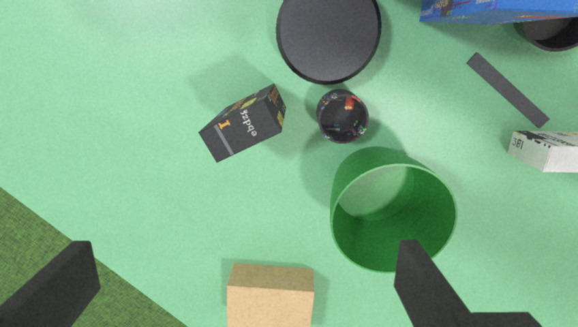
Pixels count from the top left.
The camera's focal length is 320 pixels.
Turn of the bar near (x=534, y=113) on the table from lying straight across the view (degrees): 37
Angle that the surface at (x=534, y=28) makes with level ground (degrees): 0
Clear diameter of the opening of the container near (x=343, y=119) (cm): 4.0
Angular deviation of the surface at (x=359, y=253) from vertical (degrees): 5
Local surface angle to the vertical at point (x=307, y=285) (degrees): 0
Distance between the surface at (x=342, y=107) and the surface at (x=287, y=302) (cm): 21.4
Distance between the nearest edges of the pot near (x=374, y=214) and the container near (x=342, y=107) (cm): 1.6
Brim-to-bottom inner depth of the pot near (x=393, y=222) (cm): 7.2
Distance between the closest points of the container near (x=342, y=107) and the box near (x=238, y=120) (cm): 2.9
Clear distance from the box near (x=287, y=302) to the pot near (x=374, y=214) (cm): 7.6
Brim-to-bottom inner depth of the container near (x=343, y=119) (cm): 2.9
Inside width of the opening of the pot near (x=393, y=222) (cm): 10.0
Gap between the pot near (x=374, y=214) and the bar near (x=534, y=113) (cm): 9.7
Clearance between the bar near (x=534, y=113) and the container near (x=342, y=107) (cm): 10.0
